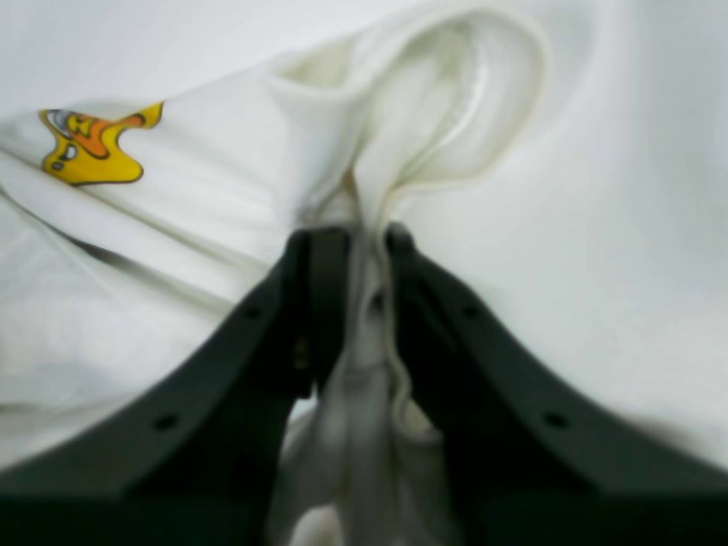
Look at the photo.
estimated depth of the spot at pixel (721,455) (millimetres) = 122
estimated depth of the spot at pixel (117,92) (millimetres) = 221
estimated depth of the spot at pixel (578,214) (millimetres) = 137
estimated depth of the spot at pixel (683,415) (millimetres) = 126
